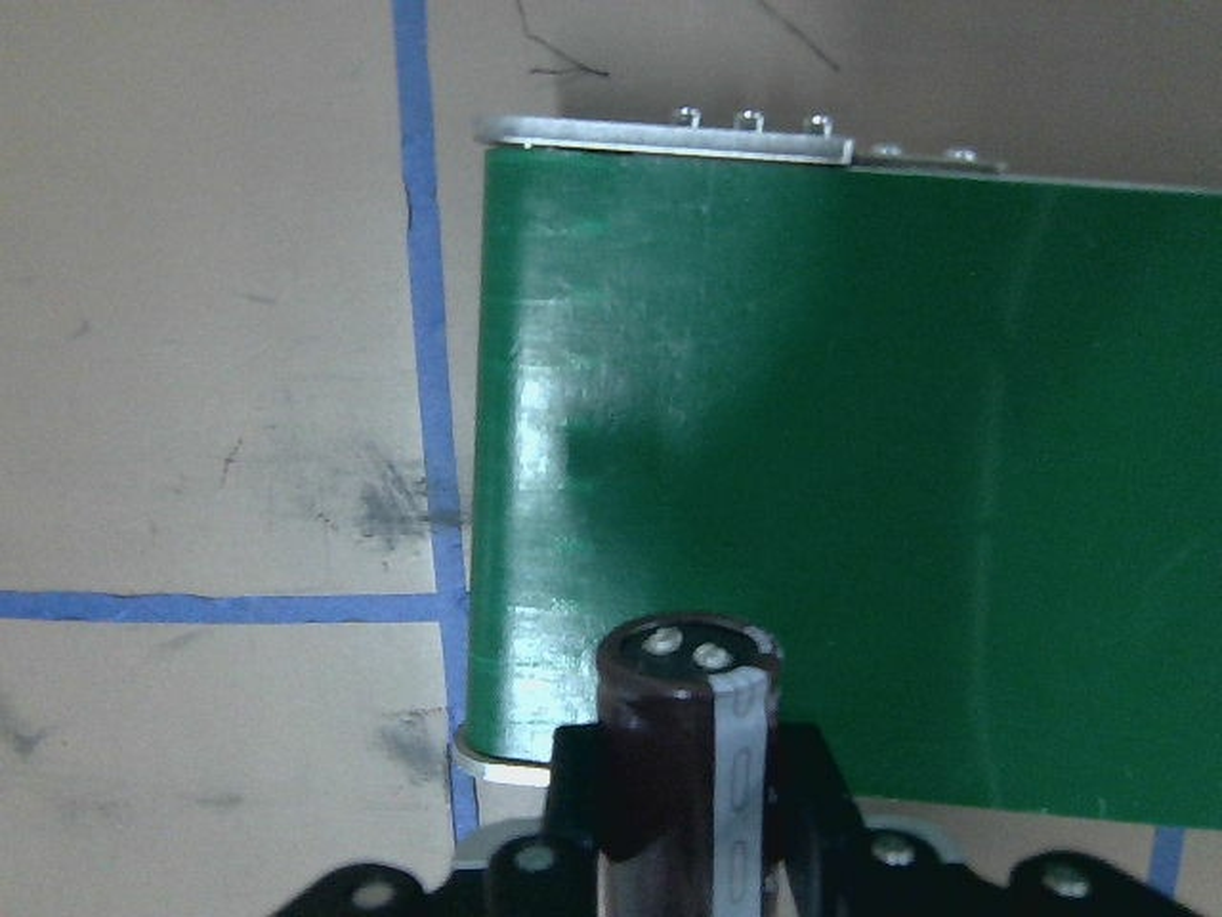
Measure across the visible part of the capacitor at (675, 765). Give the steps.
Real size ~ 2.6 cm
Endpoints: (608, 765), (768, 765)
Size in pixels = 768 - 608 = 160 px
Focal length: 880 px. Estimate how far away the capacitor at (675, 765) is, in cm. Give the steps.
Distance = focal length * real size / size in pixels = 880 * 2.6 / 160 = 14.3 cm
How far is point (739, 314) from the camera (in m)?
0.197
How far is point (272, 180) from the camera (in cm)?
26.8
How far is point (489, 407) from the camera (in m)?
0.208
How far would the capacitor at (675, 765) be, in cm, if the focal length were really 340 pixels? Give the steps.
Distance = focal length * real size / size in pixels = 340 * 2.6 / 160 = 5.5 cm
